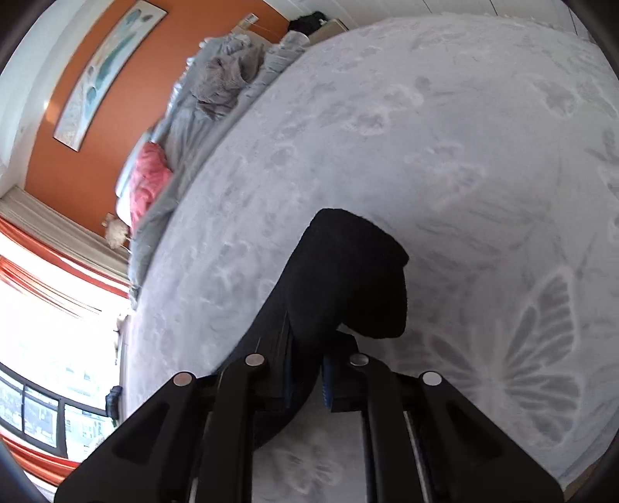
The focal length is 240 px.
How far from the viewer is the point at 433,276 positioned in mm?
150

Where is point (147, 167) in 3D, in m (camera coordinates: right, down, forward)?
(-0.913, -0.476, 1.080)

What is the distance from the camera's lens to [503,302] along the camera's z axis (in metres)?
0.11

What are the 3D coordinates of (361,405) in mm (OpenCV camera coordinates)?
(18, 51, 65)

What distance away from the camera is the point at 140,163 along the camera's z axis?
1.11 m

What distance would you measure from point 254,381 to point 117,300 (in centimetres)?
239.5

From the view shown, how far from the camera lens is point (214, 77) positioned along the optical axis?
2.896 feet

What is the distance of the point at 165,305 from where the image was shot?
0.56 metres

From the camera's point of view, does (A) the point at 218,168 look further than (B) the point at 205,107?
No

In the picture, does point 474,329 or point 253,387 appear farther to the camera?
point 474,329

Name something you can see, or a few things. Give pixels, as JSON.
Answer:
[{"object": "window", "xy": [47, 348]}]

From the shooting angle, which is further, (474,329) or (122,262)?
(122,262)

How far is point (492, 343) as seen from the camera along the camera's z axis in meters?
0.10

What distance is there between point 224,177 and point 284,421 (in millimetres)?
620

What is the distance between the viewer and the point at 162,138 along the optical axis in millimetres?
1256

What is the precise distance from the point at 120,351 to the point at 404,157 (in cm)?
221.7

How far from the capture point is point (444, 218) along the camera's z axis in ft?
0.52

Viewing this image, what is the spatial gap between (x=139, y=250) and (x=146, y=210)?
22.7 cm
